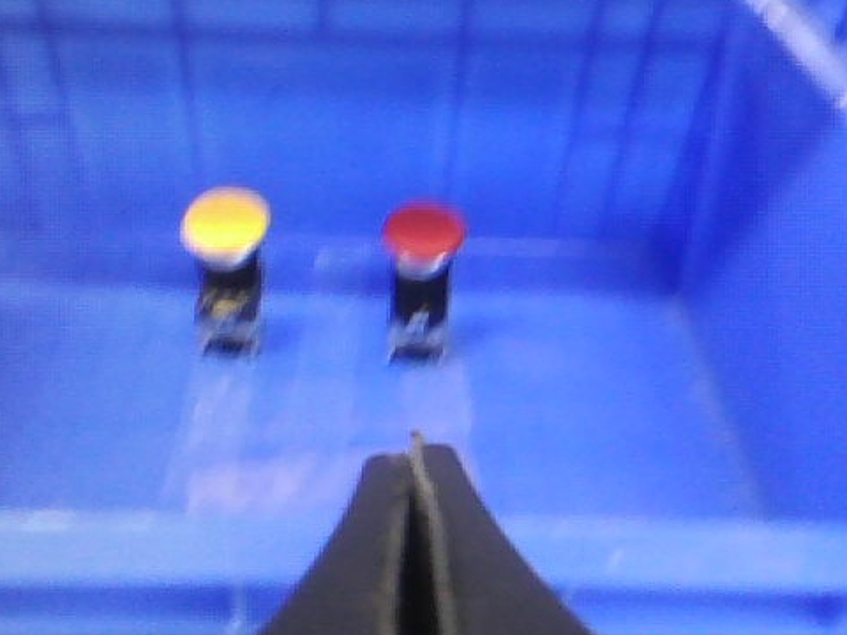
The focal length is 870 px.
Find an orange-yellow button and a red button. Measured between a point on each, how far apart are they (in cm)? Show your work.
Orange-yellow button: pixel (226, 223), depth ≈ 40.3 cm
Red button: pixel (422, 228), depth ≈ 40.8 cm
Gap in the image plane ≈ 9.1 cm
Depth gap = 40.8 - 40.3 = 0.5 cm
Distance = √(gap in the image plane² + depth gap²) = √(9.1² + 0.5²) = 9.1 cm
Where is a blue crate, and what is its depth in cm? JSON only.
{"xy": [696, 394], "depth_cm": 43.6}
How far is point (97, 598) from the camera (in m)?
0.184
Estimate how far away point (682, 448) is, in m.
0.415
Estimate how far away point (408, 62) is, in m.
0.436
